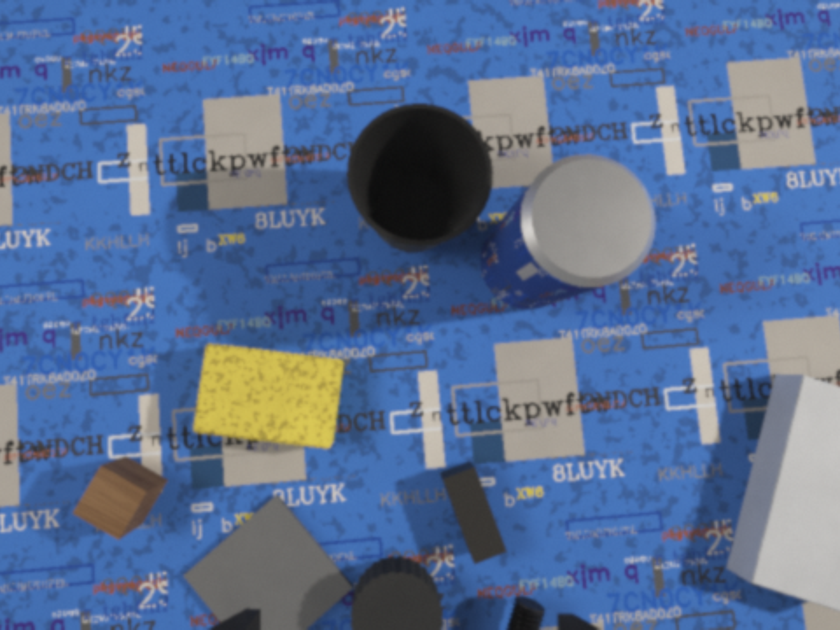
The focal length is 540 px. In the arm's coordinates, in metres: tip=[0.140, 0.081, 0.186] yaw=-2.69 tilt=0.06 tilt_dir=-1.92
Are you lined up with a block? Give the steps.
Block: pixel (473, 511)
Going straight down, the gripper lands at: (393, 455)
Gap right in the image ≈ 0.051 m
Gap up in the image ≈ -0.032 m
Image right, in the arm's axes = (cos(yaw), sin(yaw)) = (cos(-2.69), sin(-2.69)) = (-0.900, -0.436)
Image up, in the arm's axes = (-sin(yaw), cos(yaw)) = (0.436, -0.900)
Move = gap right * image right + gap up * image up = 0.051 * (-0.900, -0.436) + (-0.032) * (0.436, -0.900) = (-0.060, 0.007) m
Target = tip + move = (0.140, 0.081) + (-0.060, 0.007) = (0.080, 0.088) m
Length of the move = sqrt((-0.060)^2 + 0.007^2) = 0.060 m
Lined up (within 0.02 m)? 0.060 >= 0.02, so no
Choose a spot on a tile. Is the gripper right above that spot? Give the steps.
Tile: pixel (270, 573)
Going straight down, the gripper lands at: (393, 455)
Gap right in the image ≈ -0.080 m
Gap up in the image ≈ -0.076 m
Image right, in the arm's axes = (cos(yaw), sin(yaw)) = (cos(-2.69), sin(-2.69)) = (-0.900, -0.436)
Image up, in the arm's axes = (-sin(yaw), cos(yaw)) = (0.436, -0.900)
Move = gap right * image right + gap up * image up = -0.080 * (-0.900, -0.436) + (-0.076) * (0.436, -0.900) = (0.039, 0.103) m
Target = tip + move = (0.140, 0.081) + (0.039, 0.103) = (0.179, 0.184) m
Length of the move = sqrt(0.039^2 + 0.103^2) = 0.110 m
Lined up (within 0.02 m)? 0.110 >= 0.02, so no
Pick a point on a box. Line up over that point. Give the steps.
Box: pixel (814, 490)
Going straight down, the gripper lands at: (393, 455)
Gap right in the image ≈ 0.269 m
Gap up in the image ≈ -0.017 m
Image right, in the arm's axes = (cos(yaw), sin(yaw)) = (cos(-2.69), sin(-2.69)) = (-0.900, -0.436)
Image up, in the arm's axes = (-sin(yaw), cos(yaw)) = (0.436, -0.900)
Move = gap right * image right + gap up * image up = 0.269 * (-0.900, -0.436) + (-0.017) * (0.436, -0.900) = (-0.250, -0.102) m
Target = tip + move = (0.140, 0.081) + (-0.250, -0.102) = (-0.110, -0.021) m
Length of the move = sqrt((-0.250)^2 + (-0.102)^2) = 0.270 m
Lined up already (within 0.02 m)? 0.270 >= 0.02, so no
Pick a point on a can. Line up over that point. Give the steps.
Can: pixel (569, 233)
Going straight down, the gripper lands at: (393, 455)
Gap right in the image ≈ 0.082 m
Gap up in the image ≈ 0.125 m
Image right, in the arm's axes = (cos(yaw), sin(yaw)) = (cos(-2.69), sin(-2.69)) = (-0.900, -0.436)
Image up, in the arm's axes = (-sin(yaw), cos(yaw)) = (0.436, -0.900)
Move = gap right * image right + gap up * image up = 0.082 * (-0.900, -0.436) + 0.125 * (0.436, -0.900) = (-0.019, -0.148) m
Target = tip + move = (0.140, 0.081) + (-0.019, -0.148) = (0.121, -0.067) m
Length of the move = sqrt((-0.019)^2 + (-0.148)^2) = 0.149 m
Lined up already (within 0.02 m)? 0.149 >= 0.02, so no
